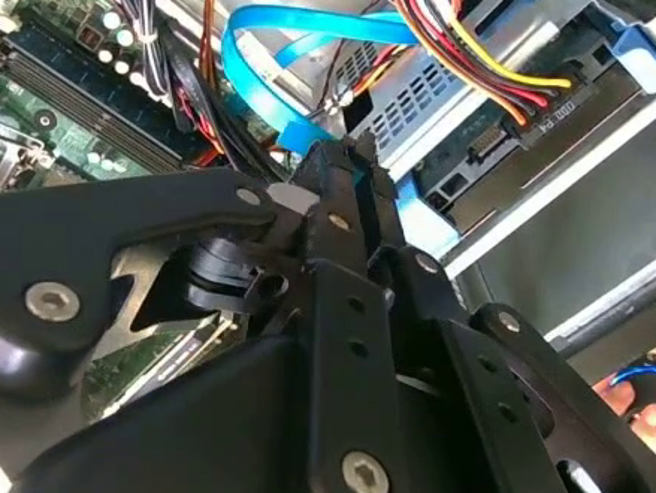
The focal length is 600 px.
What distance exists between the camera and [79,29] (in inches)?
10.88

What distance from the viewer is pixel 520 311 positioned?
10.17 inches

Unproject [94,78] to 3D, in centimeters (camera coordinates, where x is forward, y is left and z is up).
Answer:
(27.7, 11.2, 8.1)

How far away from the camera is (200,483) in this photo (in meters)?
0.062

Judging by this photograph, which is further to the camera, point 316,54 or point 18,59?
point 316,54

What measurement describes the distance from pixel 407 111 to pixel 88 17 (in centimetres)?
17.0

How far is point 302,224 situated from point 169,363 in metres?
0.228

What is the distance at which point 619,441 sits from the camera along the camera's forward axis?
0.326 feet

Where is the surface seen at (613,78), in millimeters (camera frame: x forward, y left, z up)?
(167, -80, 47)

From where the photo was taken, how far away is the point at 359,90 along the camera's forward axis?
24.9 centimetres

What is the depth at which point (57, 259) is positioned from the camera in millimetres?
75

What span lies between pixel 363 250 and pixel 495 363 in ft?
0.110

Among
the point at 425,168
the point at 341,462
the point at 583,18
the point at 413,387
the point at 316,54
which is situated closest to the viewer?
the point at 341,462

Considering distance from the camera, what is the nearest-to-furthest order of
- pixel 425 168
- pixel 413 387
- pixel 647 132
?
1. pixel 413 387
2. pixel 425 168
3. pixel 647 132

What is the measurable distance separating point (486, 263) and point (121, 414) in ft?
0.803

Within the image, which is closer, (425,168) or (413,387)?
(413,387)

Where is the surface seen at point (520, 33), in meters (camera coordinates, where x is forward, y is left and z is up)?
(0.173, -0.056, 0.062)

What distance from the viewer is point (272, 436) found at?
0.234 ft

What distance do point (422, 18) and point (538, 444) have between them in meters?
0.121

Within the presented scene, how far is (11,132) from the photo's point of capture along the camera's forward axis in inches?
11.94

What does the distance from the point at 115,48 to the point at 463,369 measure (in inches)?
9.97

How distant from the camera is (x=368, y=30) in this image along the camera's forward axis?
7.95 inches
